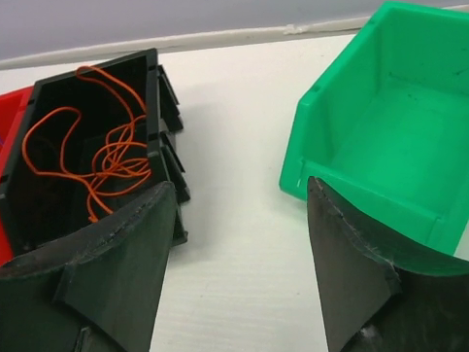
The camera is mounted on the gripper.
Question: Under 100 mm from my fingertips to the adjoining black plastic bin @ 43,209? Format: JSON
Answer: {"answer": false}

